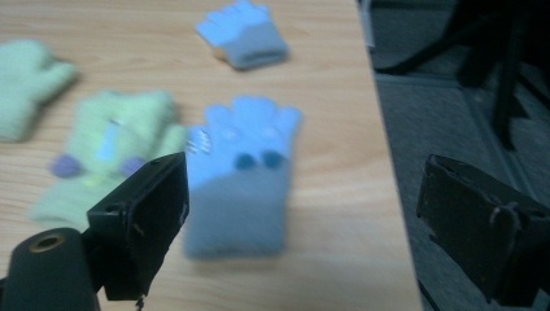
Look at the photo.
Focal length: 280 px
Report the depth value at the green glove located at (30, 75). 237 millimetres
